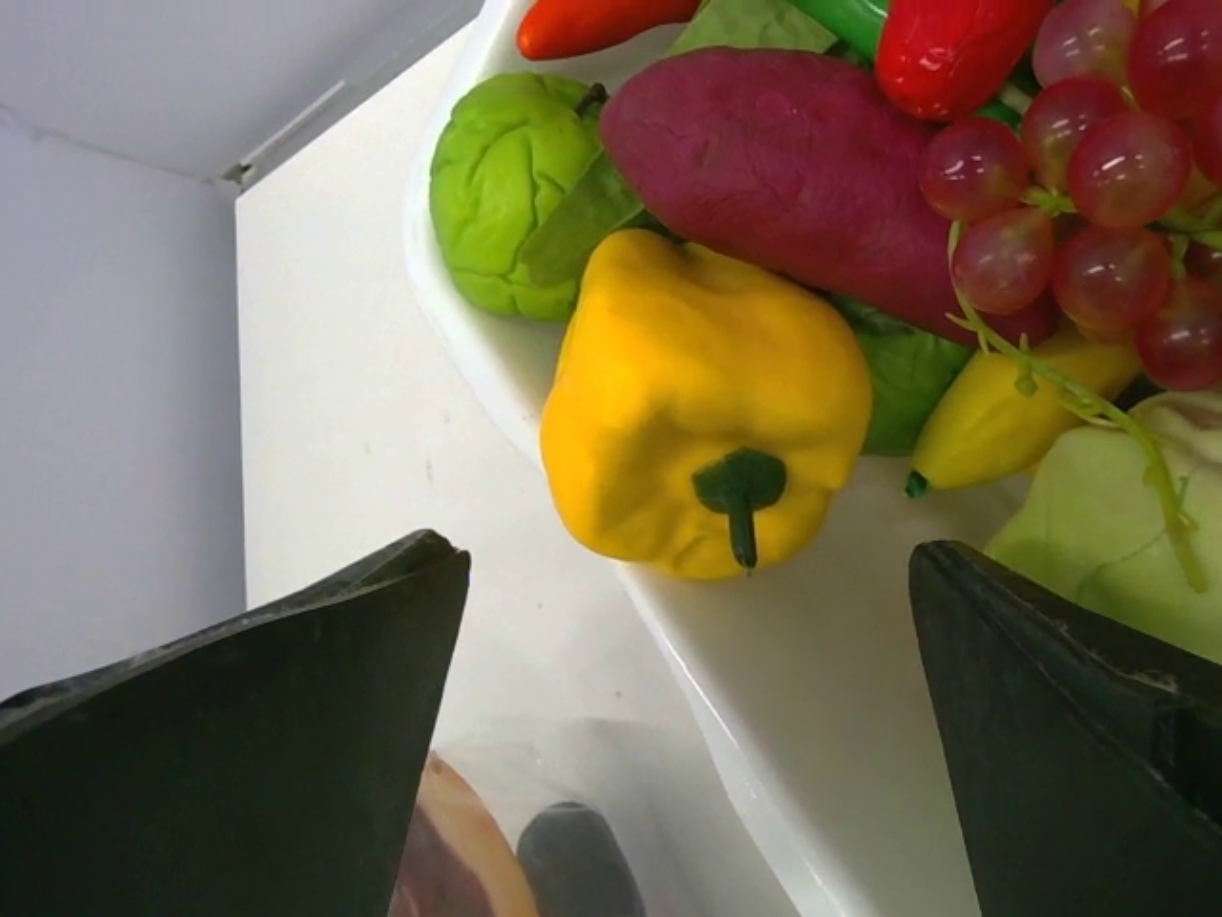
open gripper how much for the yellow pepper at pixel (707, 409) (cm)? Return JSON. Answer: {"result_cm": 7.0}
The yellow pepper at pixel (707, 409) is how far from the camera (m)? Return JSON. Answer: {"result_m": 0.169}
